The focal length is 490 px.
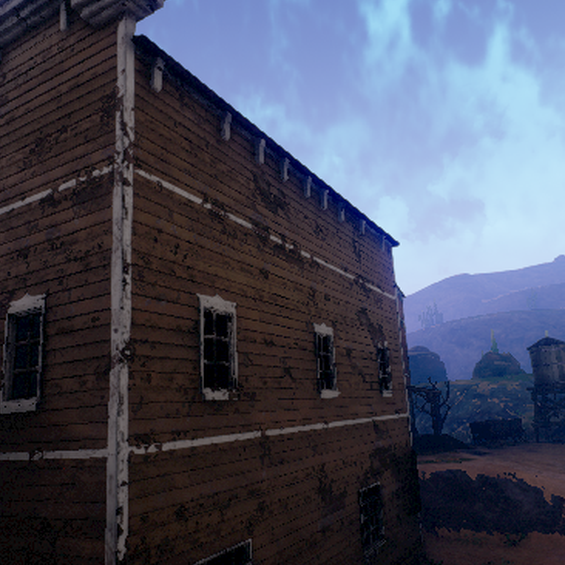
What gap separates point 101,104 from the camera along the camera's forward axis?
7.96 metres

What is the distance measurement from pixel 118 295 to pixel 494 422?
99.2 feet

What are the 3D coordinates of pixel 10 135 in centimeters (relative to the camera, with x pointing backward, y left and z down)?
(-920, 473, -256)

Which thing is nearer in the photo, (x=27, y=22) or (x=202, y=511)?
(x=202, y=511)

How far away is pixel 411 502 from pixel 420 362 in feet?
166

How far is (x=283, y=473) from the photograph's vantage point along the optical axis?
30.7ft

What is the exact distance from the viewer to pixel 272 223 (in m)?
10.8

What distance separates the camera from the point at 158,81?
826cm

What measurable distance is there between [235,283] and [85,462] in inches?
153

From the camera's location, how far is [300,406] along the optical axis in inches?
407

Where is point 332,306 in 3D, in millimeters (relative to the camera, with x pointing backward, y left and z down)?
(-12606, -1327, 638)

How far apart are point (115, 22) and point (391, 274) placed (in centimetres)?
1181

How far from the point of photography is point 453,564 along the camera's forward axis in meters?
15.9

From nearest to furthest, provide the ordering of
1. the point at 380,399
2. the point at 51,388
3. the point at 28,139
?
1. the point at 51,388
2. the point at 28,139
3. the point at 380,399

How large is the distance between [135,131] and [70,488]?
16.8ft

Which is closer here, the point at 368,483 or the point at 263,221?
the point at 263,221

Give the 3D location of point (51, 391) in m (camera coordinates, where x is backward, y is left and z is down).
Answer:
(-7.26, 3.25, 1.57)

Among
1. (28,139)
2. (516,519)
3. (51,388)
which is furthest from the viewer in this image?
(516,519)

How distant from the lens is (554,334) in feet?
242

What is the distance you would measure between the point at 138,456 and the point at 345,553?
662 cm

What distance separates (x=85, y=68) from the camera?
8.34 metres

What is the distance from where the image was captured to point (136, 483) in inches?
257
